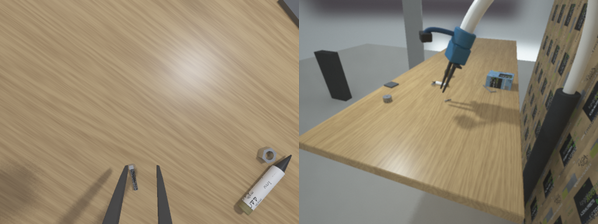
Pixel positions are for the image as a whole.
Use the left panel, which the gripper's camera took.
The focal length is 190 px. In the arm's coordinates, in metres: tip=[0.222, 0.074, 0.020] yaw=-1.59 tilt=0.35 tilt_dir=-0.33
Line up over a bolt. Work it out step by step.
Bolt: pixel (133, 175)
Where the gripper would land: (140, 156)
Error right in the image ≈ -0.008 m
Error up in the image ≈ -0.020 m
Image right, in the arm's axes = (cos(yaw), sin(yaw)) = (cos(-1.59), sin(-1.59)) = (-0.019, -1.000)
Image up, in the arm's axes = (-sin(yaw), cos(yaw)) = (1.000, -0.019)
Move = error right × image right + error up × image up = -0.008 × (-0.019, -1.000) + (-0.020) × (1.000, -0.019) = (-0.020, 0.008) m
Target = tip + move = (0.222, 0.074) + (-0.020, 0.008) = (0.202, 0.082) m
Distance to move = √((-0.020)² + 0.008²) = 0.022 m
Lined up already (within 0.02 m)? 0.022 ≥ 0.02, so no
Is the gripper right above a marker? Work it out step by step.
Marker: pixel (264, 186)
Where the gripper would land: (140, 156)
Error right in the image ≈ 0.138 m
Error up in the image ≈ -0.035 m
Image right, in the arm's axes = (cos(yaw), sin(yaw)) = (cos(-1.59), sin(-1.59)) = (-0.019, -1.000)
Image up, in the arm's axes = (-sin(yaw), cos(yaw)) = (1.000, -0.019)
Move = error right × image right + error up × image up = 0.138 × (-0.019, -1.000) + (-0.035) × (1.000, -0.019) = (-0.038, -0.137) m
Target = tip + move = (0.222, 0.074) + (-0.038, -0.137) = (0.184, -0.063) m
Distance to move = √((-0.038)² + (-0.137)²) = 0.142 m
Lined up (within 0.02 m)? 0.142 ≥ 0.02, so no
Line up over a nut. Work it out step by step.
Nut: pixel (270, 155)
Where the gripper would land: (140, 156)
Error right in the image ≈ 0.153 m
Error up in the image ≈ -0.003 m
Image right, in the arm's axes = (cos(yaw), sin(yaw)) = (cos(-1.59), sin(-1.59)) = (-0.019, -1.000)
Image up, in the arm's axes = (-sin(yaw), cos(yaw)) = (1.000, -0.019)
Move = error right × image right + error up × image up = 0.153 × (-0.019, -1.000) + (-0.003) × (1.000, -0.019) = (-0.006, -0.153) m
Target = tip + move = (0.222, 0.074) + (-0.006, -0.153) = (0.216, -0.079) m
Distance to move = √((-0.006)² + (-0.153)²) = 0.153 m
Lined up already (within 0.02 m)? 0.153 ≥ 0.02, so no
